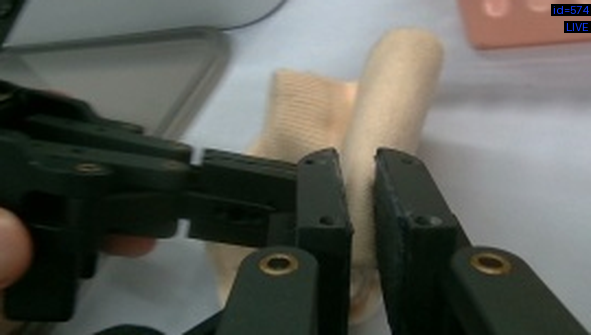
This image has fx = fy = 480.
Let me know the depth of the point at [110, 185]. about 12.5 centimeters
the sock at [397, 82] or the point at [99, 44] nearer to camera the sock at [397, 82]
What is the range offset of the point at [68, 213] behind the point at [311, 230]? about 4.2 centimeters
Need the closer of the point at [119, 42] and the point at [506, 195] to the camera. the point at [506, 195]
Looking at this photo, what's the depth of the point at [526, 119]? about 16.0 centimeters
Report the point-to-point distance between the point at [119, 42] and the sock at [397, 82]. about 27.1 centimeters
